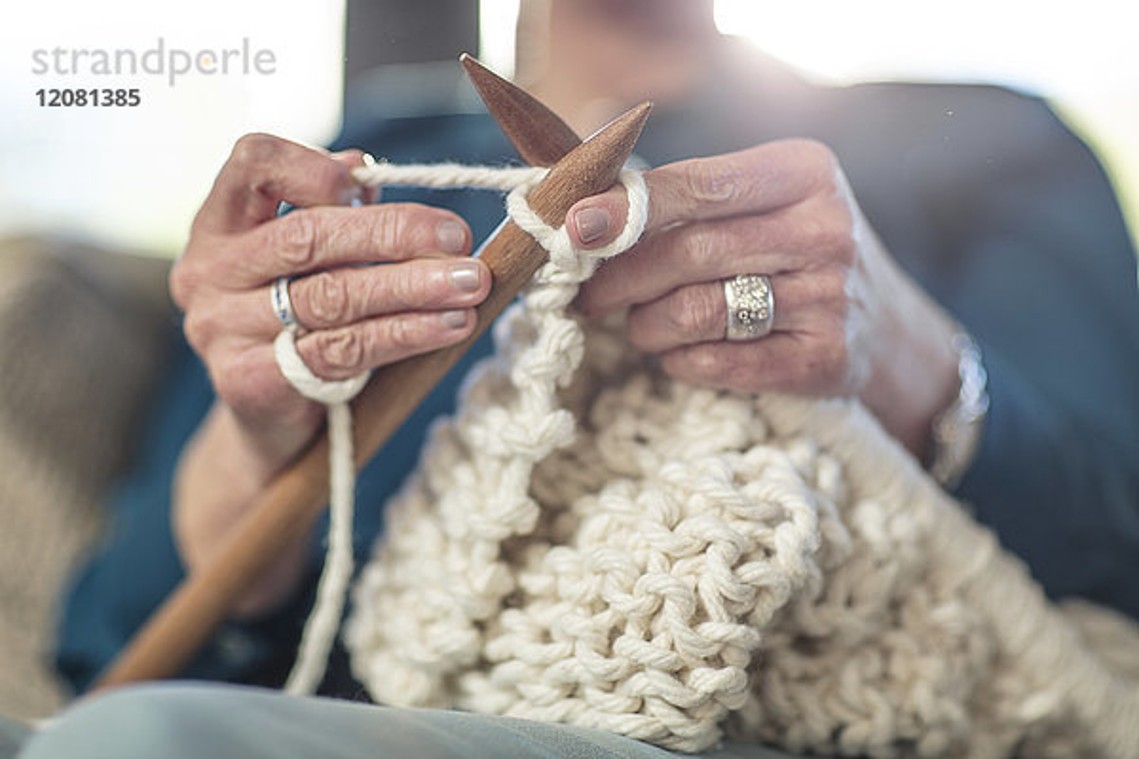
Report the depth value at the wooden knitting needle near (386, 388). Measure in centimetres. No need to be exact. Approx. 45 cm
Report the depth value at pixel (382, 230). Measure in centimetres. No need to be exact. Approx. 42 cm
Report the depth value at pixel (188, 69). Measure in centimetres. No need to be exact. Approx. 44 cm
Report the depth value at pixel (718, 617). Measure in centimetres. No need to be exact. Approx. 41 cm
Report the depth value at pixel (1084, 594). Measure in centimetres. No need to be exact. Approx. 57 cm
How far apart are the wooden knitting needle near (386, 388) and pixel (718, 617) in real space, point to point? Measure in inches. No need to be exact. Approx. 5 in
